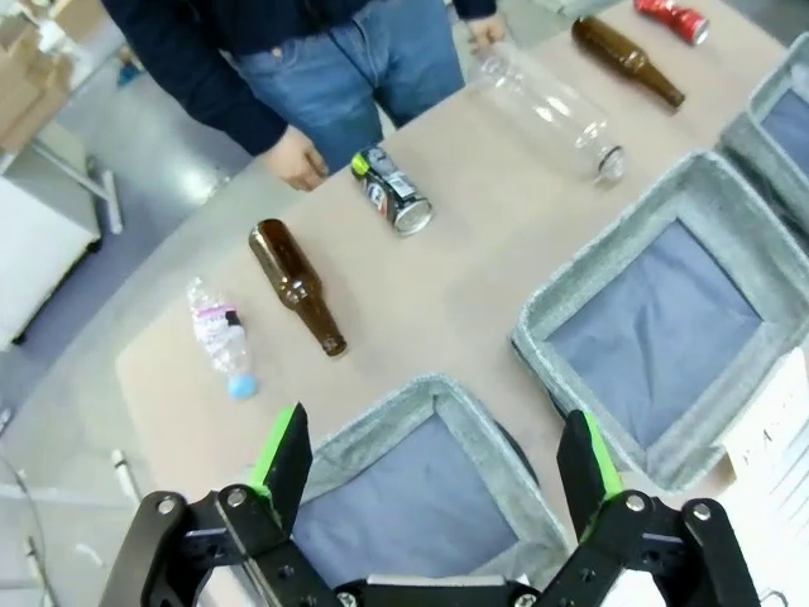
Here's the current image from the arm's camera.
The overall length of the black can at pixel x=392, y=192 works out to 12.0 cm.
The distance between the lens and the black can at pixel x=392, y=192 is 51.5 cm.
